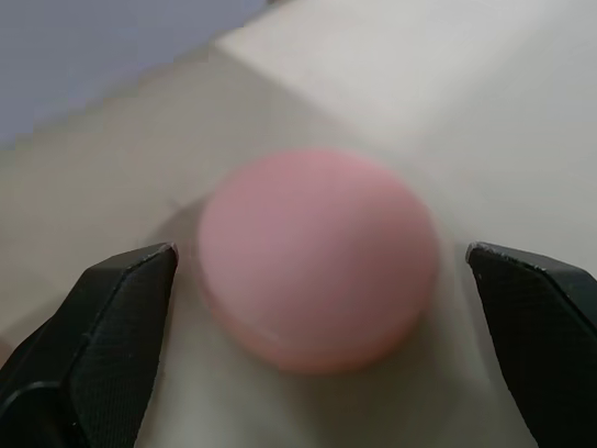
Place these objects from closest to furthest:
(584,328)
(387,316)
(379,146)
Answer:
(584,328) → (387,316) → (379,146)

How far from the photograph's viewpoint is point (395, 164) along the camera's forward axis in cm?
12.6

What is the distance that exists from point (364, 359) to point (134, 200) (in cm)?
7.1

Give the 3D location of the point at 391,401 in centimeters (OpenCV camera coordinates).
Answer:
(1.9, 3.6, 8.8)

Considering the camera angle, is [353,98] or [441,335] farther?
[353,98]

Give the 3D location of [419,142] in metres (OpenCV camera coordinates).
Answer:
(0.037, -0.025, 0.133)

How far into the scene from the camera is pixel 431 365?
93 millimetres

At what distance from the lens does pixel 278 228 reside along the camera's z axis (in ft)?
0.31

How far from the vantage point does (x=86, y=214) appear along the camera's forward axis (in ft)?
0.36

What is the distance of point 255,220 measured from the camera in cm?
9.7

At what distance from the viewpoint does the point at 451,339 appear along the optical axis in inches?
3.79

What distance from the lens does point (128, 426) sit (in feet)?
0.24

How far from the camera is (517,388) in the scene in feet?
0.28

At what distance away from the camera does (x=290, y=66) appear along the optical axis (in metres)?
0.15

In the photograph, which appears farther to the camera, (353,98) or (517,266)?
(353,98)

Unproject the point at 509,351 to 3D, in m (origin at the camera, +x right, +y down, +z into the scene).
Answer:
(0.043, 0.026, 0.089)

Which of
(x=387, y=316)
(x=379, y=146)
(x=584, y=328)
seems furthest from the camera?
(x=379, y=146)

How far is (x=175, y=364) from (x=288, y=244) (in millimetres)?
34

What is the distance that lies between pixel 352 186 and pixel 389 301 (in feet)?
0.10

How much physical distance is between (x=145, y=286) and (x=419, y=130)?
0.10 meters

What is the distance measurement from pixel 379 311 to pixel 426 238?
2.1 cm

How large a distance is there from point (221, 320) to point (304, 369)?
0.02 meters
